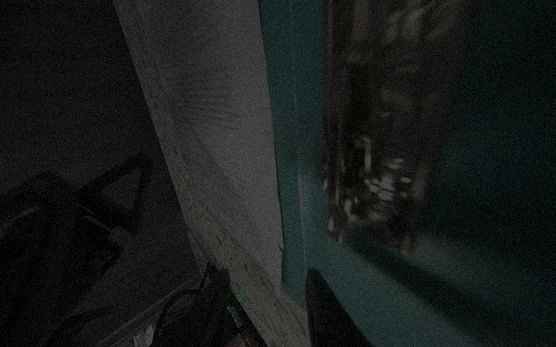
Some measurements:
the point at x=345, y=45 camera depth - 0.065 m
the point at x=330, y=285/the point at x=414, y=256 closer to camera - the point at x=414, y=256
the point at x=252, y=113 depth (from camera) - 0.123 m
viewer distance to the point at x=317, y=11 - 0.070 m
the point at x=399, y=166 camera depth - 0.065 m
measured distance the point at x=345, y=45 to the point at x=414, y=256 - 0.076 m
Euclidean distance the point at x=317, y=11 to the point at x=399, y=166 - 0.059 m
